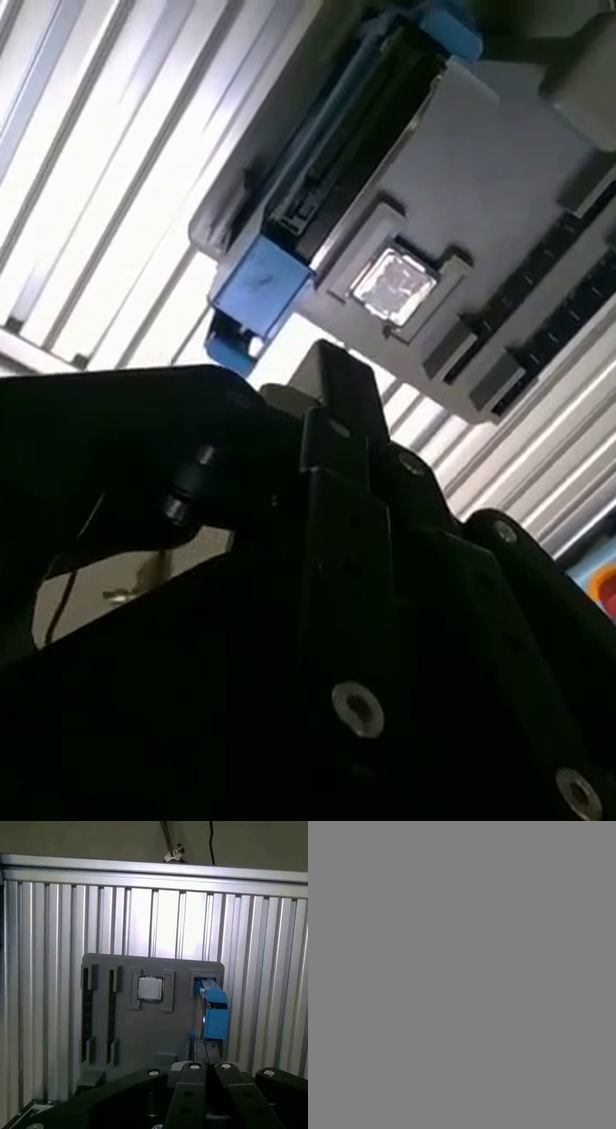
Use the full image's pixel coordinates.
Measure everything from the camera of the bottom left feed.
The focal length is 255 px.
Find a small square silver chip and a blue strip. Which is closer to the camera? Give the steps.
Small square silver chip: at (150, 988), depth ~ 35.6 cm
Blue strip: at (213, 1012), depth ~ 21.5 cm
Comparison: 21.5 < 35.6
Closer to the camera: blue strip
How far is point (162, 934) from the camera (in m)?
0.364
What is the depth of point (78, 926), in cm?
36.6
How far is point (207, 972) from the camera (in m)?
0.357
